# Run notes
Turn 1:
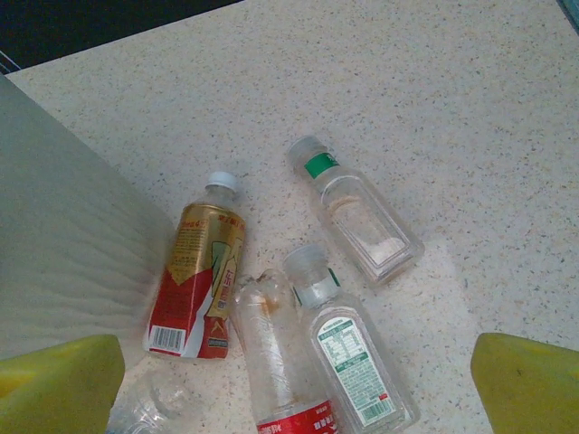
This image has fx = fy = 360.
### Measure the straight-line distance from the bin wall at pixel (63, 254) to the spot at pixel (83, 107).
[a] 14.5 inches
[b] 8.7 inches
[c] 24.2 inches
a

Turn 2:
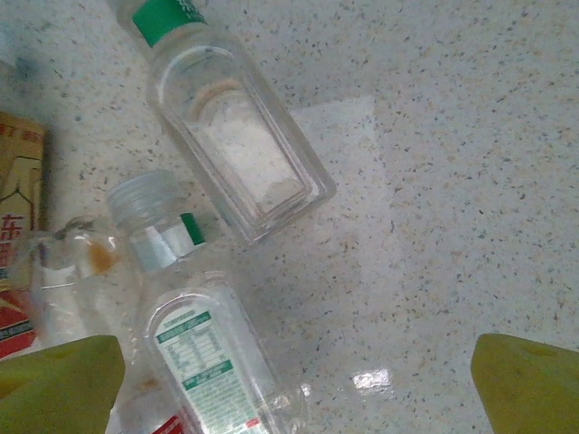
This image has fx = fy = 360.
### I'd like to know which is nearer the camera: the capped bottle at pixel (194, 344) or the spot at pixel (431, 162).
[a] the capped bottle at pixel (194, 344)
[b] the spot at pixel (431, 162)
a

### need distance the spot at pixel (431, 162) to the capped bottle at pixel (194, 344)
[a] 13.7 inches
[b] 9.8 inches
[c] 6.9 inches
c

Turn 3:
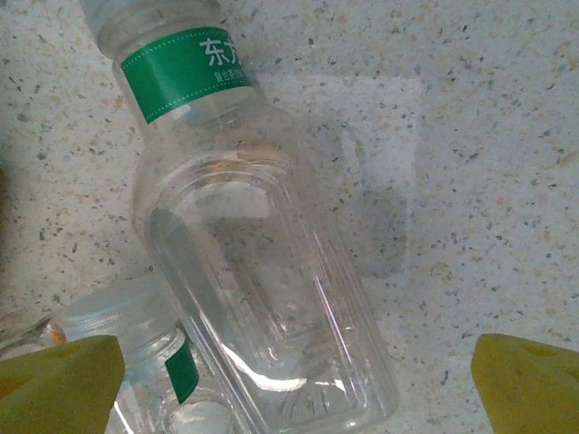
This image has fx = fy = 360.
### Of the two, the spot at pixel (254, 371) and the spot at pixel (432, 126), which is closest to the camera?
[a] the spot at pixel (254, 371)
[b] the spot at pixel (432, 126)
a

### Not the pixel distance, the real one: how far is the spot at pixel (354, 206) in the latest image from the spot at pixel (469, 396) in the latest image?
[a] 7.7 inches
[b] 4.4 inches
b

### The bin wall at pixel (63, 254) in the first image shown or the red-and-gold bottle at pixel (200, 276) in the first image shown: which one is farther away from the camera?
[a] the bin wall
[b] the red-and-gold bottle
b

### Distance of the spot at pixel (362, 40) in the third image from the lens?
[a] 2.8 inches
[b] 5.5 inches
b

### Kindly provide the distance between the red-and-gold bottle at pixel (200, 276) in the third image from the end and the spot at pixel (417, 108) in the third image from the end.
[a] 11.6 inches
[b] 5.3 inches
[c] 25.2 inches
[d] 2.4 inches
a

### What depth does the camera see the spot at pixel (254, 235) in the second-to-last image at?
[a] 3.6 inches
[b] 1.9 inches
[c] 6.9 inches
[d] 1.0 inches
c

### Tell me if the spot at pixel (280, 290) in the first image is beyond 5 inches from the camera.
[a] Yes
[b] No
a

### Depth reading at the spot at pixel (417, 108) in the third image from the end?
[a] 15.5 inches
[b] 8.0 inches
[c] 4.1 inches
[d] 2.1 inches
a

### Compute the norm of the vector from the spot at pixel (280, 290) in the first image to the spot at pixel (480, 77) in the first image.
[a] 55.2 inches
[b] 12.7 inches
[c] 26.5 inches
b

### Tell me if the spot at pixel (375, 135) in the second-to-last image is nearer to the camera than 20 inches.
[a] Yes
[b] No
a

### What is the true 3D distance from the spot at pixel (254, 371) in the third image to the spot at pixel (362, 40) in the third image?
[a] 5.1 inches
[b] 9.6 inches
a

